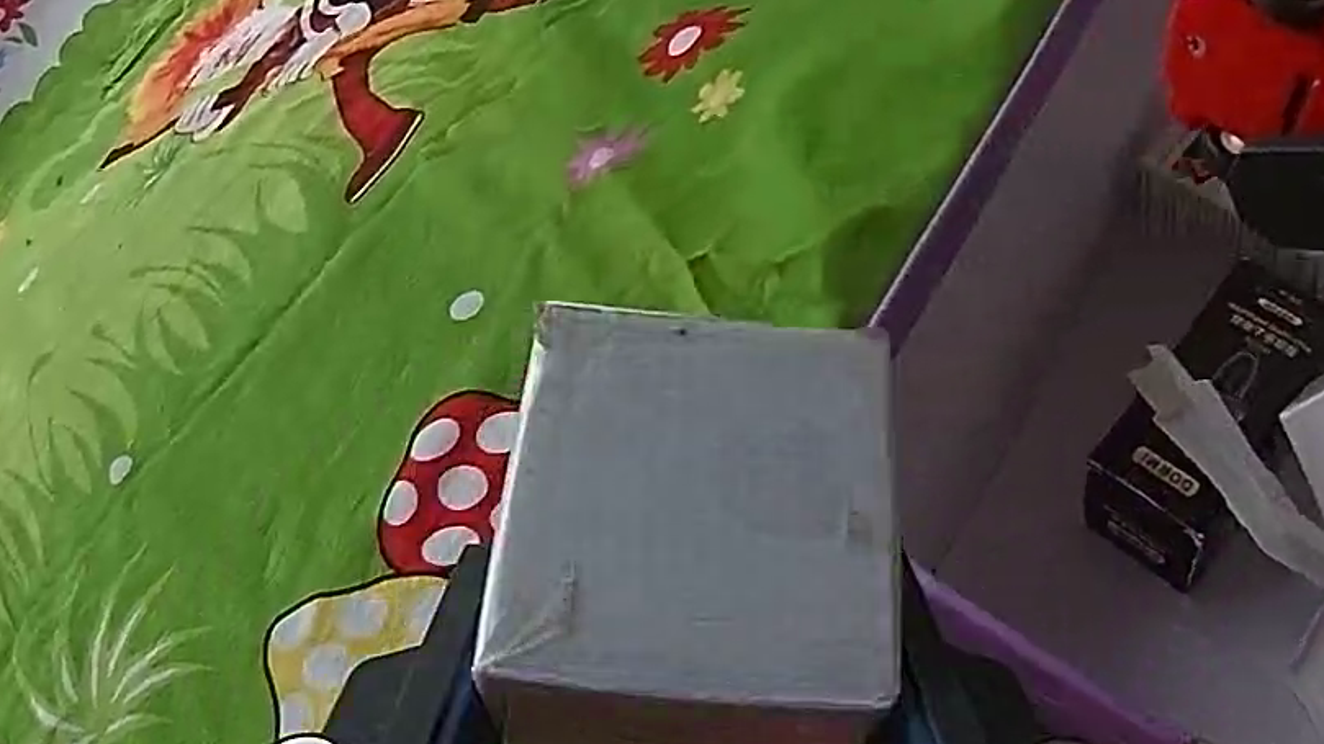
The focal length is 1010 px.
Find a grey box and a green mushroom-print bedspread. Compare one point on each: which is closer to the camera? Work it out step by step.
Grey box: at (689, 589), depth: about 9.2 cm
Green mushroom-print bedspread: at (99, 375), depth: about 30.9 cm
Comparison: 9.2 < 30.9
Closer: grey box
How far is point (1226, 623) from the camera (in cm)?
23.2
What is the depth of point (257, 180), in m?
0.346
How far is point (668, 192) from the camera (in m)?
0.257
